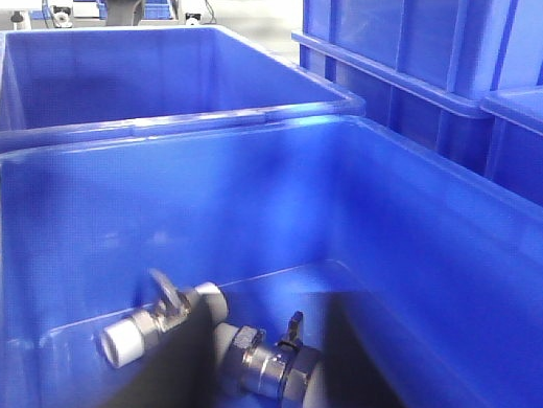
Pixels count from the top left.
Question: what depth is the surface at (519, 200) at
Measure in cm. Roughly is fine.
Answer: 34 cm

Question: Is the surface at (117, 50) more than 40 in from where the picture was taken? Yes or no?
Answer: no

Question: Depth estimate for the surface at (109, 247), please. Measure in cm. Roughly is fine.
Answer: 42 cm

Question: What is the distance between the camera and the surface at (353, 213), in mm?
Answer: 490 mm

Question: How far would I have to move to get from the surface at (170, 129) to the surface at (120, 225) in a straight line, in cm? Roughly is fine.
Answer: 9 cm

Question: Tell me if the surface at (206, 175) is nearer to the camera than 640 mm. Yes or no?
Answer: yes

